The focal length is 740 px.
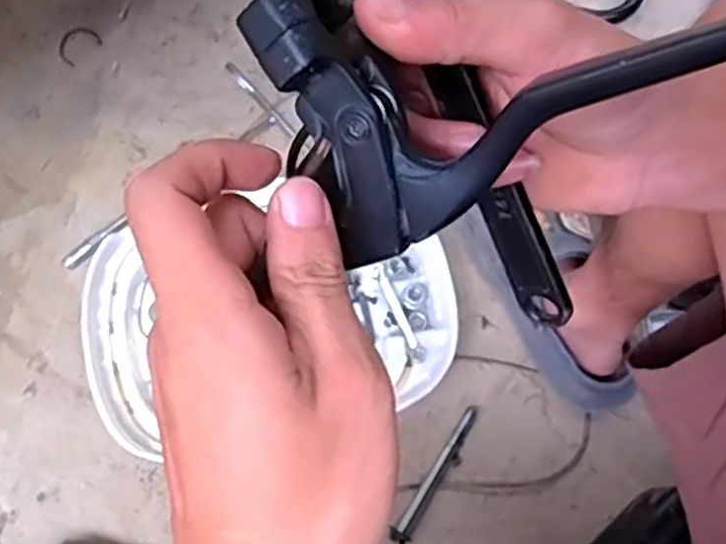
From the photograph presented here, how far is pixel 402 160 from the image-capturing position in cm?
22.0

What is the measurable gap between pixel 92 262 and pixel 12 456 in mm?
208

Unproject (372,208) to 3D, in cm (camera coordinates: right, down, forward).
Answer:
(0.3, -1.9, 22.7)

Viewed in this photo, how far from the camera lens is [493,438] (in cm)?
72.3

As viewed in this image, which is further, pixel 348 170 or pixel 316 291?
pixel 348 170

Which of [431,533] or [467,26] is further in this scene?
[431,533]

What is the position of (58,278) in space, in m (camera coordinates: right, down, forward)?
(-0.319, 0.007, 0.760)

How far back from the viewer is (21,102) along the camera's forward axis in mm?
822

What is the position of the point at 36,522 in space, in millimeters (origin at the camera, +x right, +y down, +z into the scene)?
(-314, 241, 686)

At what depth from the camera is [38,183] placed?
2.609 ft

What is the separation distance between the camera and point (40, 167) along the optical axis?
0.80 meters

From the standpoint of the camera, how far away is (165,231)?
0.18 meters

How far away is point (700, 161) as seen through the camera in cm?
26.8

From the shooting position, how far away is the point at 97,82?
32.78 inches

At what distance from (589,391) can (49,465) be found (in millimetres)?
529

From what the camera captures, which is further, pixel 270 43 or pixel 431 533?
pixel 431 533

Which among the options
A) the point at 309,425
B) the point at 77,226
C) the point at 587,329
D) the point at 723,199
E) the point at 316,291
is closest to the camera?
the point at 309,425

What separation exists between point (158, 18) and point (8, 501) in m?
0.56

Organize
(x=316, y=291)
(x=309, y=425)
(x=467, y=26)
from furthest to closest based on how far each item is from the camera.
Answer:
(x=467, y=26)
(x=316, y=291)
(x=309, y=425)

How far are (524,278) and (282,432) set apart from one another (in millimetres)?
172

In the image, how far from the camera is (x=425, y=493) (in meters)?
0.69

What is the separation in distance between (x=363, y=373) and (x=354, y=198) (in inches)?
2.54

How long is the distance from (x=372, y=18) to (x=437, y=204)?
0.06m
